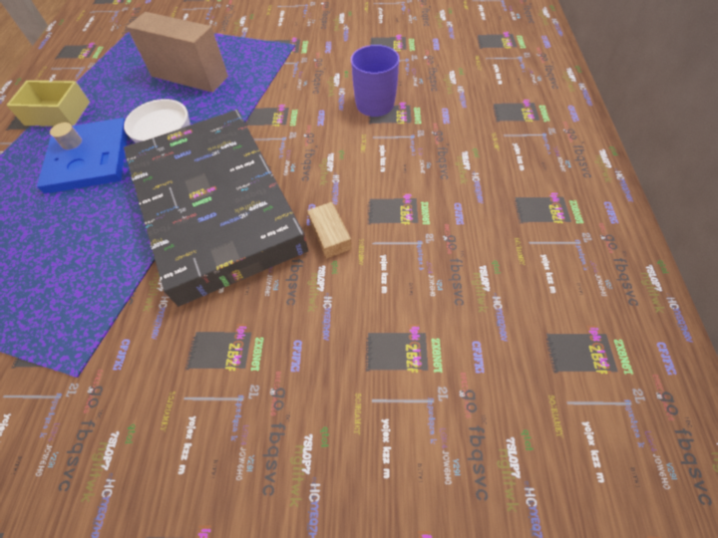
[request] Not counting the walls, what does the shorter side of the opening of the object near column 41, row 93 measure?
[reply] 5.5 centimetres
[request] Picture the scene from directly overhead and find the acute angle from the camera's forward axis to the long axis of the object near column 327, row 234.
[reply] 19 deg
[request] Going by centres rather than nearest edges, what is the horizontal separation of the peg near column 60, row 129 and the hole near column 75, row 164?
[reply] 5.0 centimetres
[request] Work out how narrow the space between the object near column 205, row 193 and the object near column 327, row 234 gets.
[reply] 1.6 centimetres
